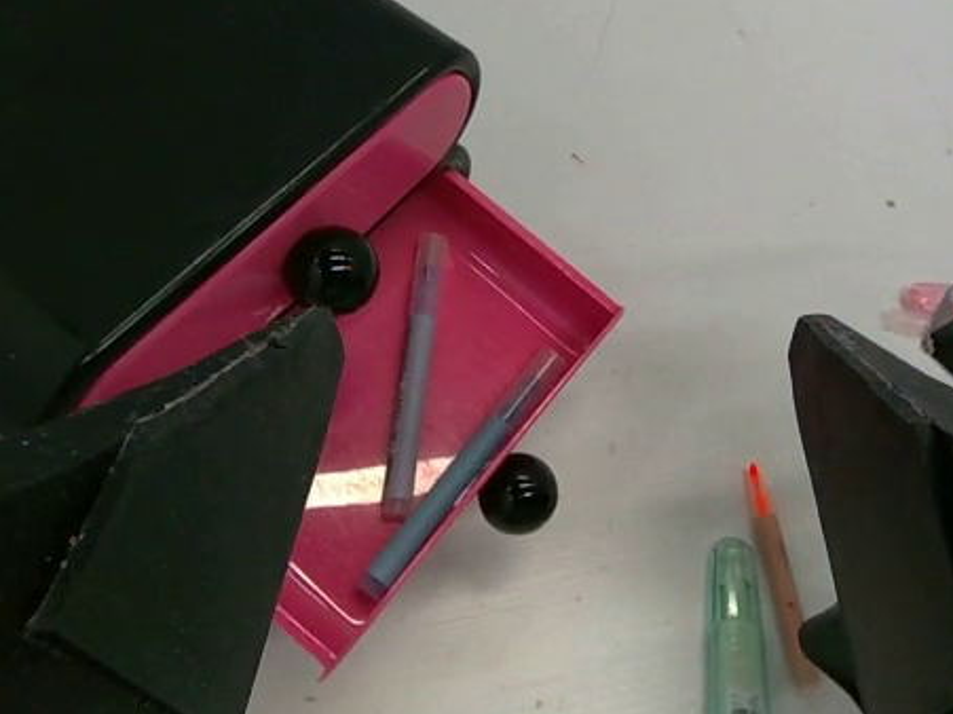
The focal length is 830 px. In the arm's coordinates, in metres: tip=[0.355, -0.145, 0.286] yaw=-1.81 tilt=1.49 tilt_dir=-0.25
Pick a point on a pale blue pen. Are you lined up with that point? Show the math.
Pale blue pen: pixel (434, 505)
Spot straight below the gripper: (450, 613)
Error right in the image ≈ -0.014 m
Error up in the image ≈ 0.021 m
Image right, in the arm's axes = (cos(yaw), sin(yaw)) = (cos(-1.81), sin(-1.81)) = (-0.237, -0.972)
Image up, in the arm's axes = (-sin(yaw), cos(yaw)) = (0.972, -0.237)
Move = error right × image right + error up × image up = -0.014 × (-0.237, -0.972) + 0.021 × (0.972, -0.237) = (0.024, 0.009) m
New position = tip + move = (0.355, -0.145) + (0.024, 0.009) = (0.379, -0.136) m
Length of the move = √(0.024² + 0.009²) = 0.026 m
Lined up (within 0.02 m)? 0.026 ≥ 0.02, so no
